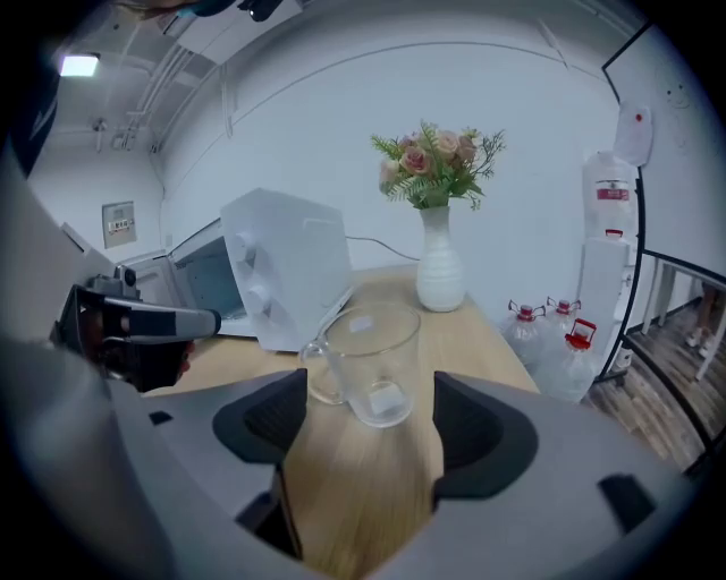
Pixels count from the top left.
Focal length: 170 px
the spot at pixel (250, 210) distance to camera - 18.9 centimetres.
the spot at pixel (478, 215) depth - 74.0 centimetres.
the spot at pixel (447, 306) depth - 31.7 centimetres.
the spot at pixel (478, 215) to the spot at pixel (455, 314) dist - 71.9 centimetres.
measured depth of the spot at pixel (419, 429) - 12.8 centimetres.
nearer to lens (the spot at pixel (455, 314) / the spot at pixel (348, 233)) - The spot at pixel (455, 314).
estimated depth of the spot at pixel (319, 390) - 19.2 centimetres.
